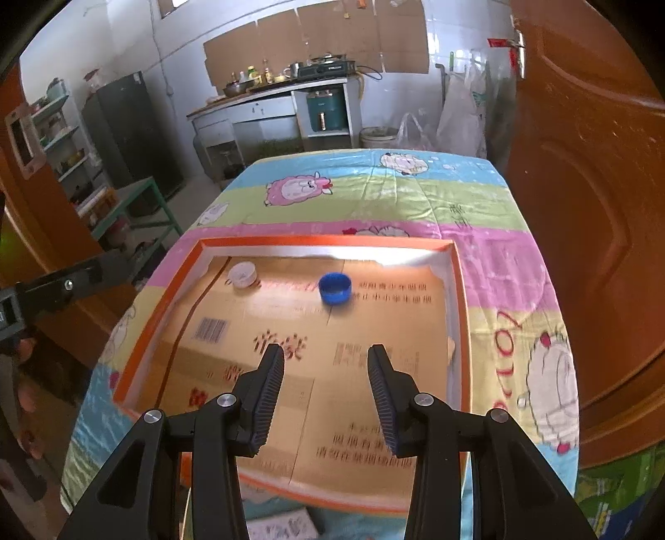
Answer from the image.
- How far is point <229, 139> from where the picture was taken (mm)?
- It's 1561 mm away.
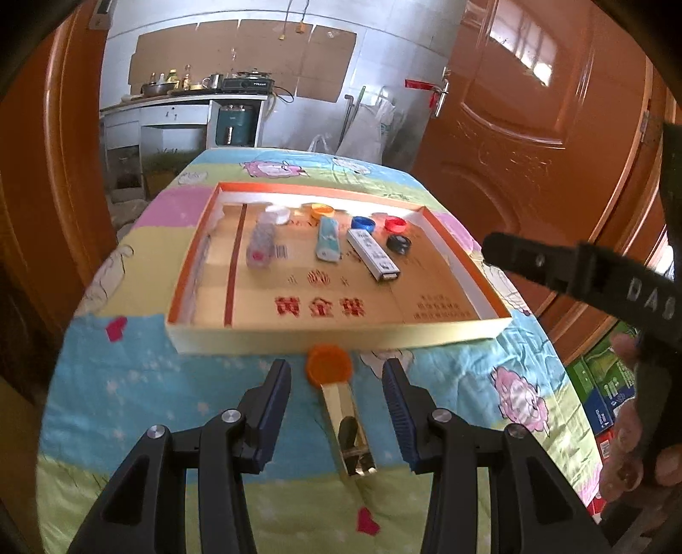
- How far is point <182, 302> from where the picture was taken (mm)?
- It's 166 mm away.
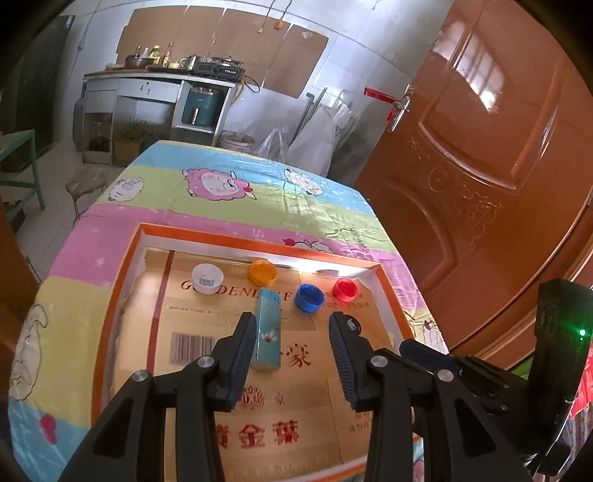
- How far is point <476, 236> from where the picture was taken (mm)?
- It's 463 mm away.
